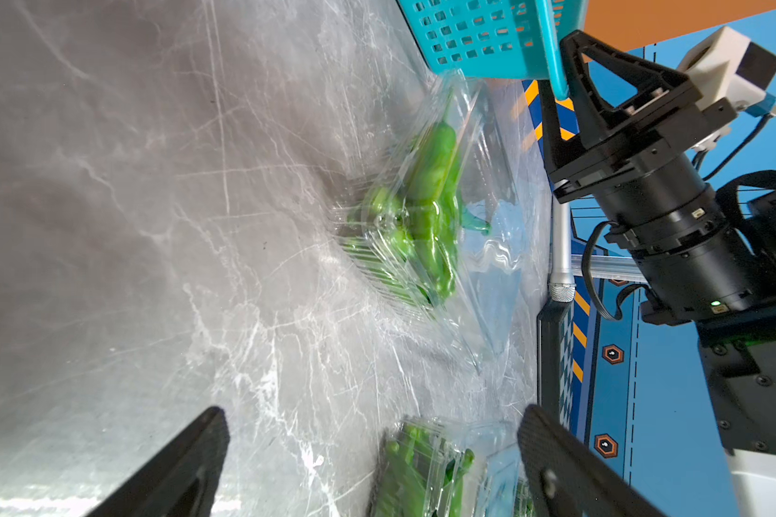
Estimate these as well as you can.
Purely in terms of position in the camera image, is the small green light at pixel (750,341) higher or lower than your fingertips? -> Higher
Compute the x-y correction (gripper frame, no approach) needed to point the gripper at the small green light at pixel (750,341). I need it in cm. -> 24.2 cm to the right, then 5.7 cm down
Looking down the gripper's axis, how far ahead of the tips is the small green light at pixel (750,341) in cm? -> Roughly 9.3 cm
